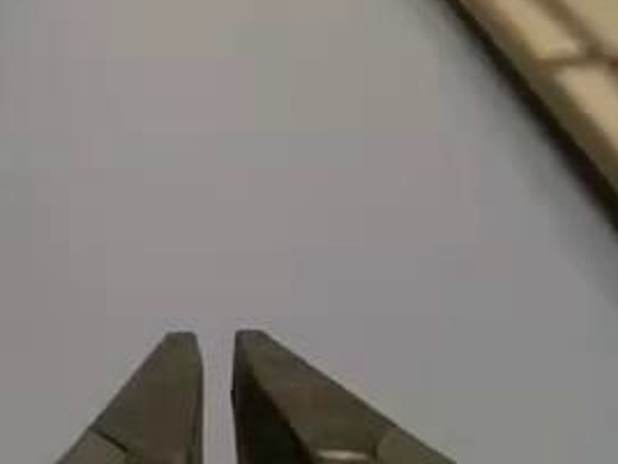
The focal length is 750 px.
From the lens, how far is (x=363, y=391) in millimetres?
326

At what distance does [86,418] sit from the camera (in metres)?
0.29

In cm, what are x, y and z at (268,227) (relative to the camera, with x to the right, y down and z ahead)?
(-2.2, -0.2, 38.2)

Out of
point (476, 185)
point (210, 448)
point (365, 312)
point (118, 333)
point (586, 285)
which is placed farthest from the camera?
point (476, 185)

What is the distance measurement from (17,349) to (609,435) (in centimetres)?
24.8

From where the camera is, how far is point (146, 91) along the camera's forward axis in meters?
0.44

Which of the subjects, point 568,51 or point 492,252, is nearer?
point 492,252

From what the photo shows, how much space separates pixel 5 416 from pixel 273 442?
0.766ft

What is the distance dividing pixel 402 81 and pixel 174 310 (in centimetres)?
23.5

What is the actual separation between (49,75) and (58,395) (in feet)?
0.74

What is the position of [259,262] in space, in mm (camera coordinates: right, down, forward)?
(-25, 15, 364)

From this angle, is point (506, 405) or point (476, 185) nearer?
point (506, 405)

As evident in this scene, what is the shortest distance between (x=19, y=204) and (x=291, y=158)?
15.1 centimetres

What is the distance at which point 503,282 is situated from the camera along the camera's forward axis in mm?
386

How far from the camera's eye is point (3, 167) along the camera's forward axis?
0.38 meters

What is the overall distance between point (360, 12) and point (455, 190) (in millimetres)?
179

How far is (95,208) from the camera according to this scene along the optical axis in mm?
367

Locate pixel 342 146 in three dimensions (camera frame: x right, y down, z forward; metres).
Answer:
(0.016, -0.048, 0.438)

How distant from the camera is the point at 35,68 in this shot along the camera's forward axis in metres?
0.44

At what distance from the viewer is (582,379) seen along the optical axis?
1.165ft

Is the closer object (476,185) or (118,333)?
(118,333)

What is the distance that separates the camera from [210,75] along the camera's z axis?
46.3 cm

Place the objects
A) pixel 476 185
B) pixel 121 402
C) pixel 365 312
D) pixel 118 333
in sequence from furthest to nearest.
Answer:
pixel 476 185
pixel 365 312
pixel 118 333
pixel 121 402
